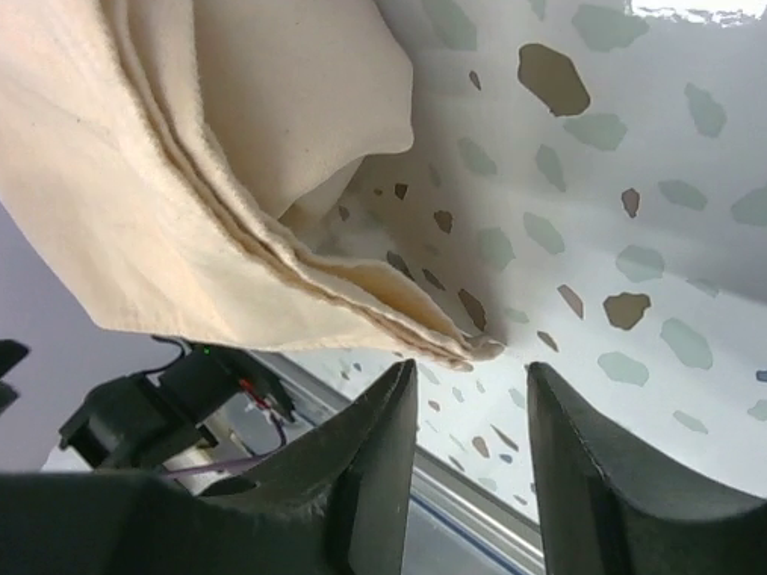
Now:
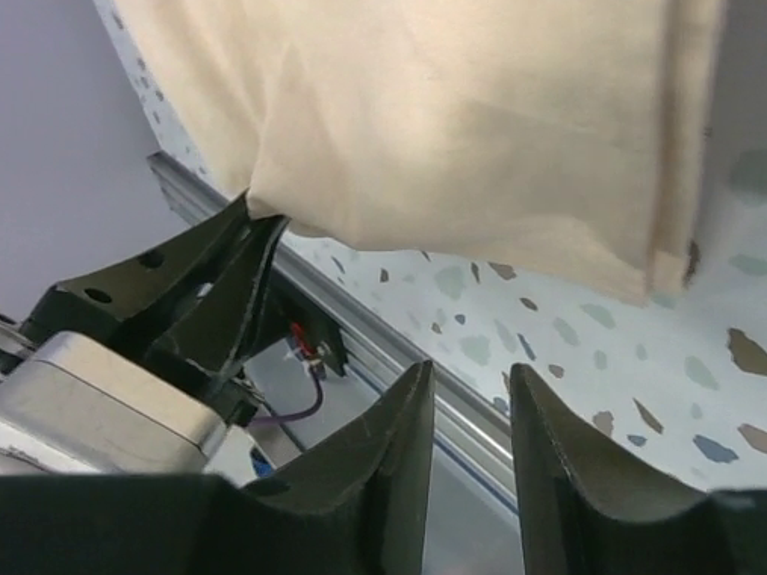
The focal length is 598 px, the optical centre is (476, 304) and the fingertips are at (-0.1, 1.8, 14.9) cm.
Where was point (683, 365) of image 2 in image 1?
[508, 395]
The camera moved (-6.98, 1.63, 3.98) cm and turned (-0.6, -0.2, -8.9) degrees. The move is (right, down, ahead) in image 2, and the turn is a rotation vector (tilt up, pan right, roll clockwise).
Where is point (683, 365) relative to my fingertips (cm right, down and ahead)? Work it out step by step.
Match in image 1: (508, 395)
Lens distortion: small
Corrected for the turn = (508, 395) rotated by (0.6, 0.2, 8.9) degrees = (496, 393)
Parallax in x = 496 − 683 = -187 px
Pixels from centre = 496 − 476 = 20 px
Depth = (focal length × move right − pixels from centre × move ahead) ÷ parallax = (598 × (-6.98) − 20 × 3.98) ÷ (-187) = (-4174.04 − 79.6) ÷ (-187) = -4253.64 ÷ (-187) = 22.7 cm
Right of the camera = (x − centre x) × depth ÷ focal length = (683 − 476) × 22.7 ÷ 598 = 7.9 cm
Down from the camera = (y − centre y) × depth ÷ focal length = (365 − 304) × 22.7 ÷ 598 = 2.3 cm
Offset = (right, down, depth) − fingertips = (7.9, 2.3, 22.7) − (-0.1, 1.8, 14.9) = (8.0, 0.5, 7.8) cm
If I closed now, would that point be between the fingertips? no
